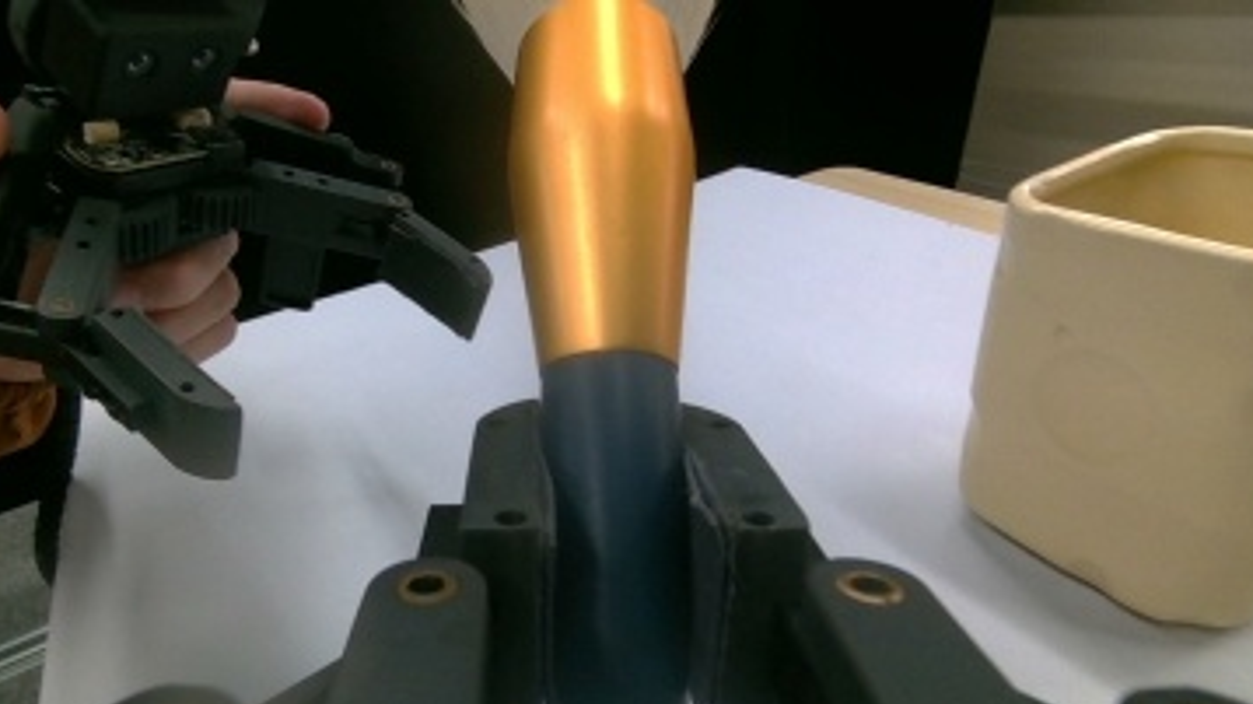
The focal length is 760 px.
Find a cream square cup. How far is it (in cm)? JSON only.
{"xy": [1121, 443], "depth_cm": 19.1}
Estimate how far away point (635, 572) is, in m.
0.073
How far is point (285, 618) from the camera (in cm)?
26.4
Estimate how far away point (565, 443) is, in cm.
7.7
